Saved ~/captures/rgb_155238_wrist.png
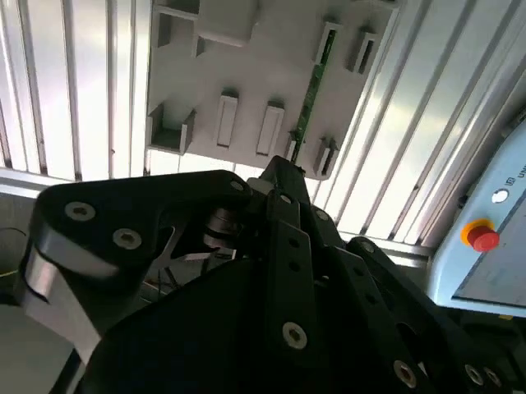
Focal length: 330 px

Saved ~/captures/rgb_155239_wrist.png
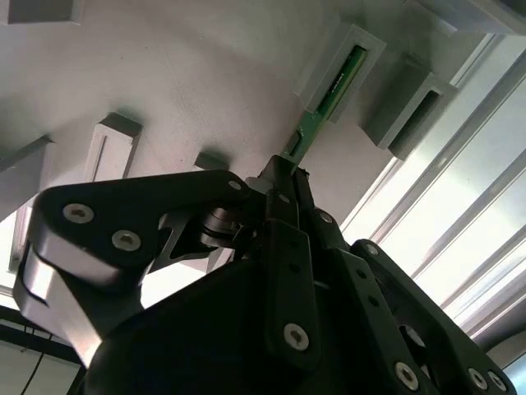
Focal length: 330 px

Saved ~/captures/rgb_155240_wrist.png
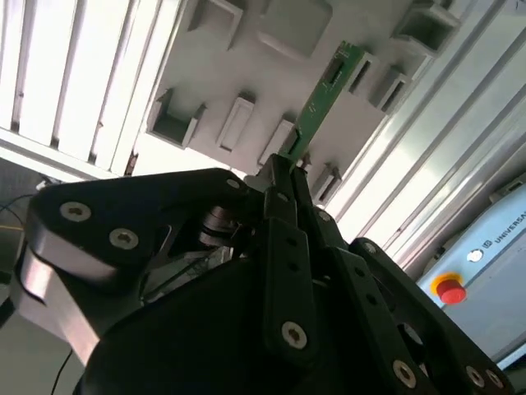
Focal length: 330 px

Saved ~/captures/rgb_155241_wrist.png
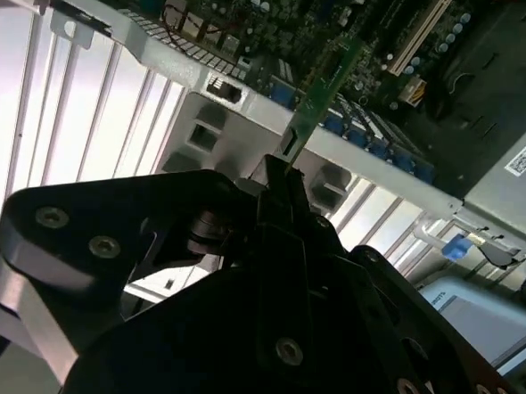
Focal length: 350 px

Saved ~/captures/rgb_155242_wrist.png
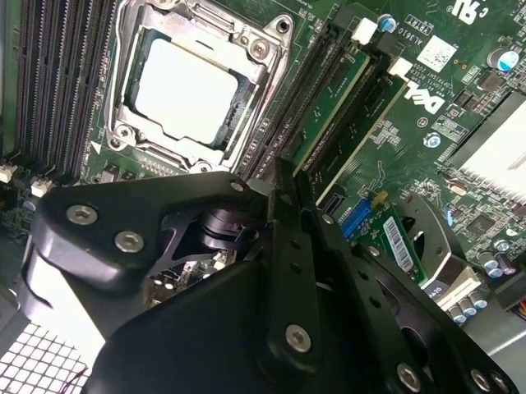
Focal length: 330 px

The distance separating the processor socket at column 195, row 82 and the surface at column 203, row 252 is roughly three inches.
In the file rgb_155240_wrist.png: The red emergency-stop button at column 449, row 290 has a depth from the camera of fifteen inches.
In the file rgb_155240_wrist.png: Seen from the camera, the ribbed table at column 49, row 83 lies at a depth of twelve inches.
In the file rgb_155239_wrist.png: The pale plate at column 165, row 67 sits six inches from the camera.
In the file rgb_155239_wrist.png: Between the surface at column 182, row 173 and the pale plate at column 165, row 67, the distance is three inches.
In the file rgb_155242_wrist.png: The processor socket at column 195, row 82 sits six inches from the camera.
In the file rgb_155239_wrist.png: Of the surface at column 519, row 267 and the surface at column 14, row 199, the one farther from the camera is the surface at column 519, row 267.
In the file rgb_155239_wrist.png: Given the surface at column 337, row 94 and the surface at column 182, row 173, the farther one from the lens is the surface at column 337, row 94.
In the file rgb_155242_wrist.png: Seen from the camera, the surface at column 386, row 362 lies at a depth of three inches.
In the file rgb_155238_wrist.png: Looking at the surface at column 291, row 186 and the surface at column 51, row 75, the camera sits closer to the surface at column 291, row 186.
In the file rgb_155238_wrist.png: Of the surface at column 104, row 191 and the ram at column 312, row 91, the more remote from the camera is the ram at column 312, row 91.
